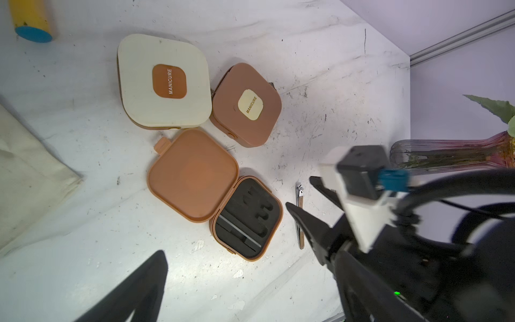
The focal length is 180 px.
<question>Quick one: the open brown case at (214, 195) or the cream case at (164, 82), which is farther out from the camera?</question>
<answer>the open brown case</answer>
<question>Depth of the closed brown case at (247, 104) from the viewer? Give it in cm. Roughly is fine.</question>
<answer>29 cm</answer>
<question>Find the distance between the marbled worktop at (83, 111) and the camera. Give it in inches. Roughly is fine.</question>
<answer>8 in</answer>
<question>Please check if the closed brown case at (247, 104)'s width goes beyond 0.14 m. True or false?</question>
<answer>false</answer>
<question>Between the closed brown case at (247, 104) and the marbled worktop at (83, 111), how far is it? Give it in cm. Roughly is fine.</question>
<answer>21 cm</answer>
